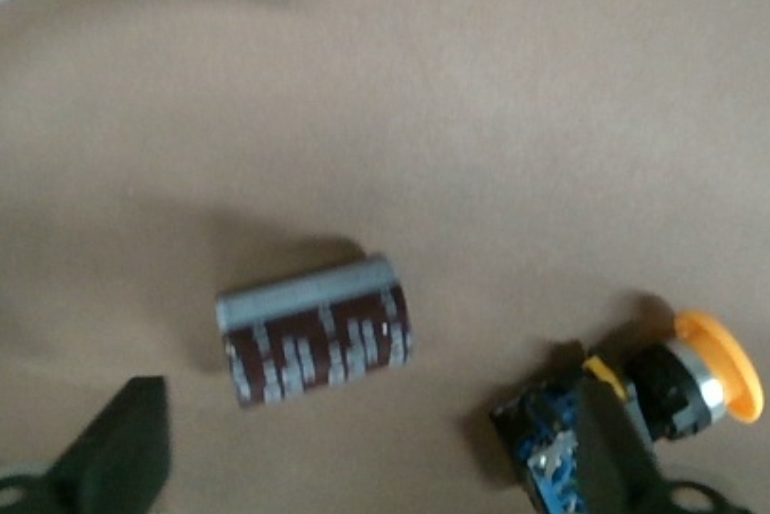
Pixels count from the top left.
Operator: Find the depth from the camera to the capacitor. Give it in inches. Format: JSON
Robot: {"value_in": 7.3}
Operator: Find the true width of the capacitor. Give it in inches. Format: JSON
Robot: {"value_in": 1.1}
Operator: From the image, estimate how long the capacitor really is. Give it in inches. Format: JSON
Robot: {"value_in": 1.8}
